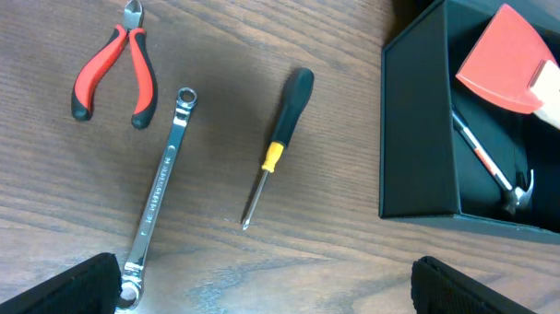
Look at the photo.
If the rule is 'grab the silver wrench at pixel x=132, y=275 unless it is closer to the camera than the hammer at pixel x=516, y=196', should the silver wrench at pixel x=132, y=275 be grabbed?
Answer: No.
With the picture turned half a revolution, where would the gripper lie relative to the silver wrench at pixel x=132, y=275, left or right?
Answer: Left.
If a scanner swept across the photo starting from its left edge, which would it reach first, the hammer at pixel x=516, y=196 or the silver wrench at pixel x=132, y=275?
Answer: The silver wrench.
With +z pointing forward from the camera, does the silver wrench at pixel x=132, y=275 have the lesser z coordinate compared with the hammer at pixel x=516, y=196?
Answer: Yes.
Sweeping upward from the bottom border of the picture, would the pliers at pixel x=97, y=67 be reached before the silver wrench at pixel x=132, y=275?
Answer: No.
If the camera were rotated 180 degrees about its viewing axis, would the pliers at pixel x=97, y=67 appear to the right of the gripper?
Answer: Yes.
